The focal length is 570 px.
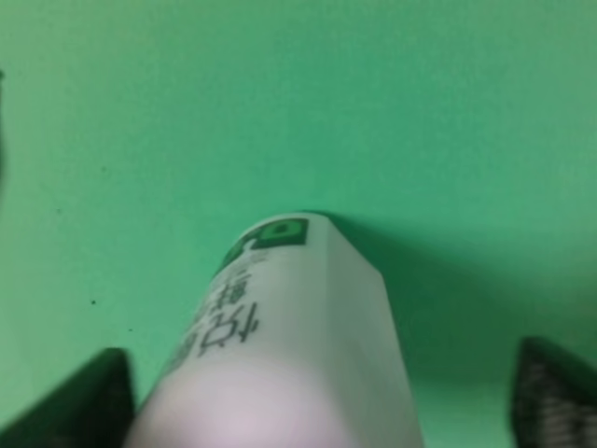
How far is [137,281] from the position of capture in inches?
8.35

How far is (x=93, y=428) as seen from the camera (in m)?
0.10

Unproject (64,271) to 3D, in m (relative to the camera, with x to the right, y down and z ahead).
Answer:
(-0.087, 0.017, 0.212)

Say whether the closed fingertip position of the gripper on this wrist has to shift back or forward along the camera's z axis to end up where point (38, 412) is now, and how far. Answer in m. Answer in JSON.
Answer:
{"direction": "back", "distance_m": 0.028}

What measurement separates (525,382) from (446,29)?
11.4cm

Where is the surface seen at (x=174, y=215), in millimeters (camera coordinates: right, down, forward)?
(-45, -4, 205)

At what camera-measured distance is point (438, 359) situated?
212 mm

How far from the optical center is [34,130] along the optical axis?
20.0 cm

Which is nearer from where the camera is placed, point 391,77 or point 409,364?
point 391,77

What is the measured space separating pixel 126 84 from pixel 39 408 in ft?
0.42

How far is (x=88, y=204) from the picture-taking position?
0.21 m

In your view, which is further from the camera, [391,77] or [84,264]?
[84,264]

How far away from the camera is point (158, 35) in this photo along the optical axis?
0.19 m

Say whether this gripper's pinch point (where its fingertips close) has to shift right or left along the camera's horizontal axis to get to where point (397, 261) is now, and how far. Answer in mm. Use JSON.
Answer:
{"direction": "right", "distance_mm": 32}

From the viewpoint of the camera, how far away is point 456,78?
18.4 cm

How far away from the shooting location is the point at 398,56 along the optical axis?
0.18m

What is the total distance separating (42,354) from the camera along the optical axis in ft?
0.72

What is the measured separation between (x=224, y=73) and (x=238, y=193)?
0.136ft

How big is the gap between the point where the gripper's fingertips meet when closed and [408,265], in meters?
0.09

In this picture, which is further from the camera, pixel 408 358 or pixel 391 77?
pixel 408 358

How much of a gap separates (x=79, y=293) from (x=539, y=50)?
18.0cm

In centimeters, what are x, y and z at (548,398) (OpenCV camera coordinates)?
(4.6, 3.2, 10.5)

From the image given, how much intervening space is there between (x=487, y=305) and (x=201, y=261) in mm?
104

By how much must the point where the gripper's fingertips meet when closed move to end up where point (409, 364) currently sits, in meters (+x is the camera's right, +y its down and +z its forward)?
(0.039, 0.022, 0.093)

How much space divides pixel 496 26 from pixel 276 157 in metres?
0.08
